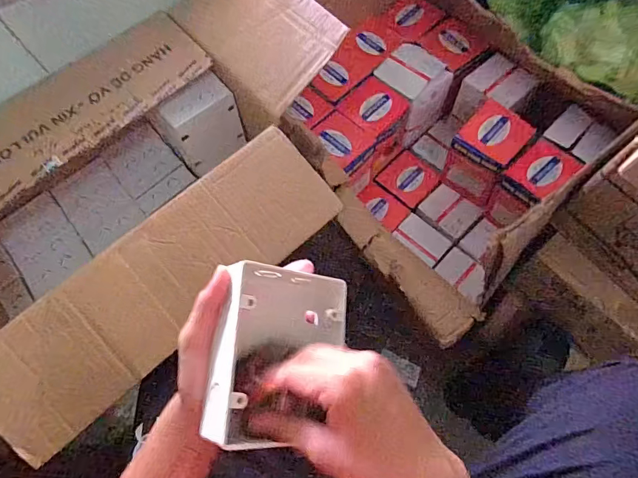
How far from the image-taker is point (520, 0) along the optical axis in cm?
90.8

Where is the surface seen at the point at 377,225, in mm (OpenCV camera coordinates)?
(101, -24, 731)

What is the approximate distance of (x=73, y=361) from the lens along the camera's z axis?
48.6cm

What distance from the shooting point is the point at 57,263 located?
71.0 cm

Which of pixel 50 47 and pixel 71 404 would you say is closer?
pixel 71 404

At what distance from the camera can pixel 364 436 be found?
0.906ft

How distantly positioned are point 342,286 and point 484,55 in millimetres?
843

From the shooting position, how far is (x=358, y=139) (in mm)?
925

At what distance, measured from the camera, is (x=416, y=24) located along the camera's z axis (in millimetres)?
1022

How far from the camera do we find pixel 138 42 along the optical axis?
63.9cm

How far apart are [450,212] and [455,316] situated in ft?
1.370

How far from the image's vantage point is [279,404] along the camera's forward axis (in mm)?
306

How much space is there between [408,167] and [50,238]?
78.2 centimetres

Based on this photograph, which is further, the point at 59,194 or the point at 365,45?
the point at 365,45

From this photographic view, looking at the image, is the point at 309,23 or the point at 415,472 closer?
the point at 415,472

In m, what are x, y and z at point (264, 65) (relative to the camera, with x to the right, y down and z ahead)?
(-0.075, -0.240, 0.589)

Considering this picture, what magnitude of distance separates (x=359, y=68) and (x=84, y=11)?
0.619m

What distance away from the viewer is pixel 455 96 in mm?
995

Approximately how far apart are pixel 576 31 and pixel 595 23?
0.102 ft

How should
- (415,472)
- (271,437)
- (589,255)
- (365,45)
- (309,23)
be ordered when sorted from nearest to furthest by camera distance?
(415,472) < (271,437) < (309,23) < (589,255) < (365,45)

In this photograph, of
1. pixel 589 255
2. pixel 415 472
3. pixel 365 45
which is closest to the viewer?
pixel 415 472

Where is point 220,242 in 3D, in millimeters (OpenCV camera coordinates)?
(-123, 4, 530)

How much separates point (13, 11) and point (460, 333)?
2.493ft
